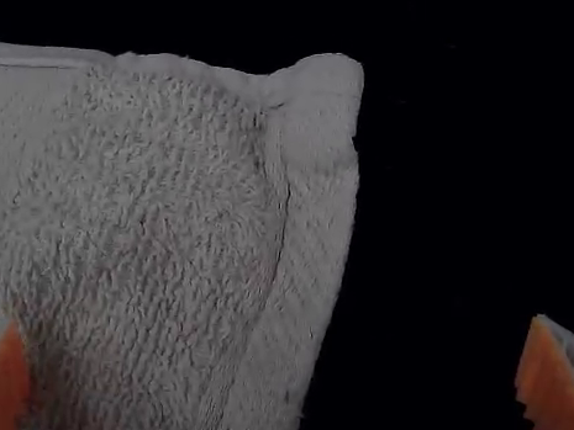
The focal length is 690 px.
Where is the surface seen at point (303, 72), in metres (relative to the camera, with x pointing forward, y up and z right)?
(0.134, 0.029, 0.003)

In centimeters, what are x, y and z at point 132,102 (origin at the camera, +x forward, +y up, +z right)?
(13.4, 2.3, -3.1)

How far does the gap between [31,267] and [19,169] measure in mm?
22

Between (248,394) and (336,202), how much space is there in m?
0.04

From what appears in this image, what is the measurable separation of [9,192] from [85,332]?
0.111ft

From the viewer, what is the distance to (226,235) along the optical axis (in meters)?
0.13

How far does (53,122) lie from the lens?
134 millimetres

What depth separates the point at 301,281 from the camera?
122mm

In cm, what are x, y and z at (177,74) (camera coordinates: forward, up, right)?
(13.6, 2.9, -2.2)

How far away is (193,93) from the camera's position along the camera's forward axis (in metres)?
0.14

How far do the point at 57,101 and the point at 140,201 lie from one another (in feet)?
0.10

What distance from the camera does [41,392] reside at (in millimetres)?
113

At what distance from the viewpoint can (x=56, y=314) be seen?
0.12 metres

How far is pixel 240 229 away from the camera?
12.6cm

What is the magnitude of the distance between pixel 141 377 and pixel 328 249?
0.04m

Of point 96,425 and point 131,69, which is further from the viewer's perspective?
point 131,69

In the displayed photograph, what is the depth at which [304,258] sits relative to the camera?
0.12m

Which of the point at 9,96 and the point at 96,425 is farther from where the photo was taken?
the point at 9,96

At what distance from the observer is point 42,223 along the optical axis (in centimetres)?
12.4

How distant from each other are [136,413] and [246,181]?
4.8cm
